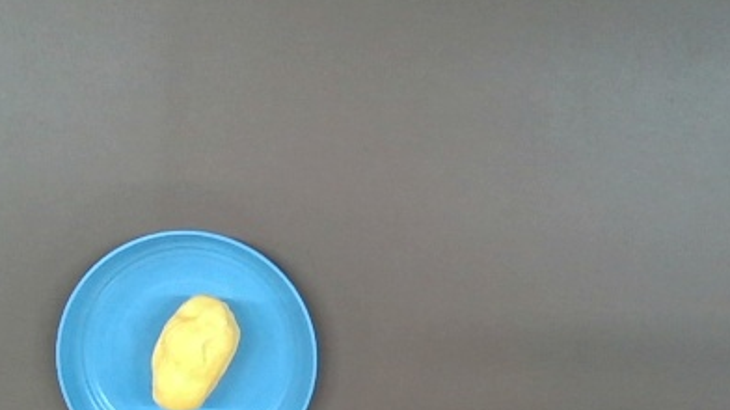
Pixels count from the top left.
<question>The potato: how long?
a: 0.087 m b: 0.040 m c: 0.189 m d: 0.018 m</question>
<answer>a</answer>
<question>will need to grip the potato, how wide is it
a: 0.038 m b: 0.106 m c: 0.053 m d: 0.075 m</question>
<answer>c</answer>
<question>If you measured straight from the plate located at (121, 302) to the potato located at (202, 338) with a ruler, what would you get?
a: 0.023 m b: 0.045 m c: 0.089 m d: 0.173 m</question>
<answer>c</answer>
